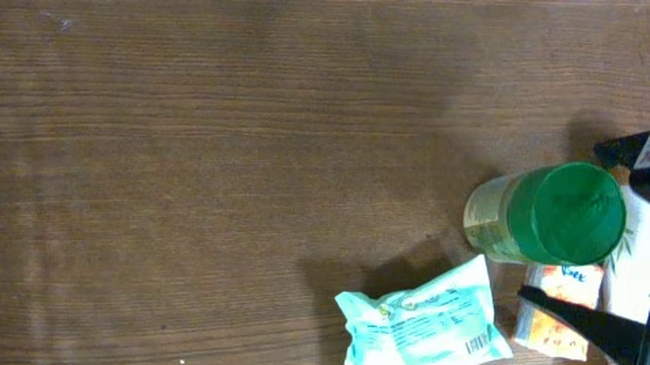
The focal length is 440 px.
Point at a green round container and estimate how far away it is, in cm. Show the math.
Position in the image: (546, 215)
Edges: (544, 168), (544, 263)
Span in pixels = 263 − 168 = 95 px
Actual span ≈ 6.0 cm
Depth = focal length × actual span / span in pixels = 440 × 6.0 / 95 = 27.8 cm
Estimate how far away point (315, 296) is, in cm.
33.8
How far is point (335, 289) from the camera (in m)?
0.340
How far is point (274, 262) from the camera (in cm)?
33.4
